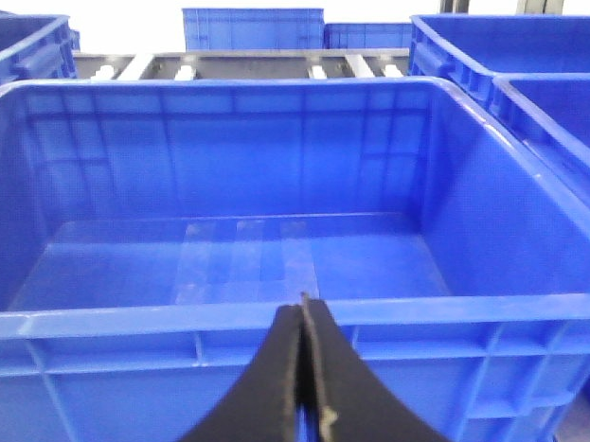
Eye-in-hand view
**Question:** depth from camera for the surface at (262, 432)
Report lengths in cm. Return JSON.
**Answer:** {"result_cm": 6.6}

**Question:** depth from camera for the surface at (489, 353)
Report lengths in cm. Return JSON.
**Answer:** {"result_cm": 20.5}

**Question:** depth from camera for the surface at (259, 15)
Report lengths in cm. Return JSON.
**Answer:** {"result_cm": 106.3}

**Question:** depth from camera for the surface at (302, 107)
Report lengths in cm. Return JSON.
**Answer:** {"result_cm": 43.0}

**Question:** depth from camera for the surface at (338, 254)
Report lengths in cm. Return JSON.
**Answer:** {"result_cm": 44.9}

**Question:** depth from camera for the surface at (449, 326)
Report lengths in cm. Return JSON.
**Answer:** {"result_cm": 19.9}

